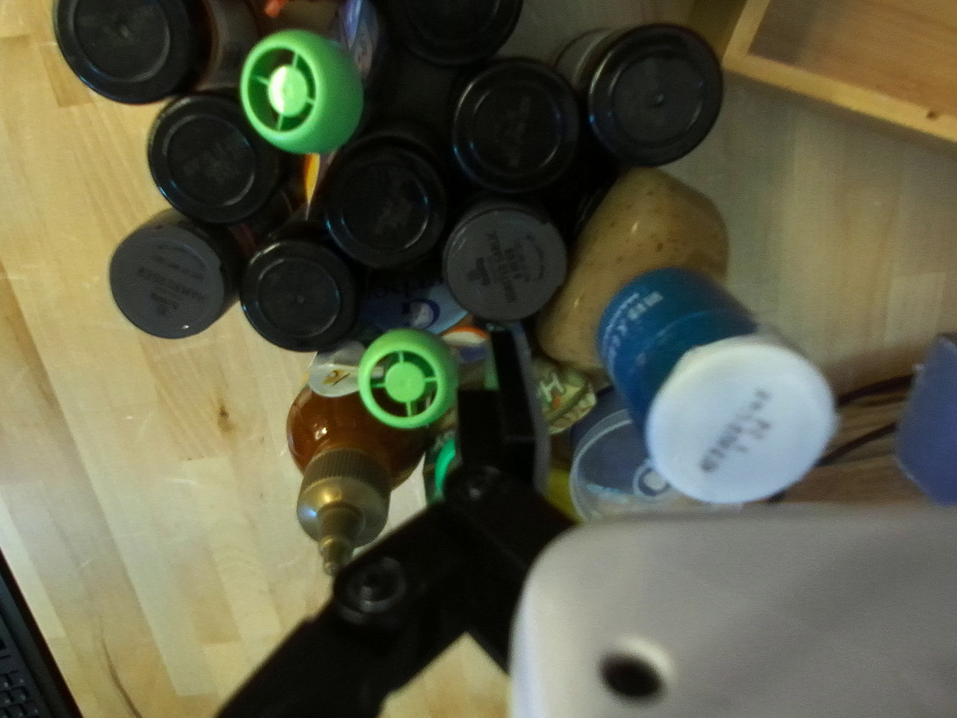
Q: Would a person facing the camera see the jar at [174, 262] to the left of the bottle at [639, 70]?
A: no
Q: Does nudging the green cap at [298, 83] on its left side, as the camera sees it, move it closer or farther, relative to the bottle at [639, 70]?
A: closer
Q: If this photo were rotated 180 degrees, would the green cap at [298, 83] end up left of centre?
A: no
Q: Moving the jar the greatest distance sideways to touch a side border, which border, right or left, would it touch?
A: right
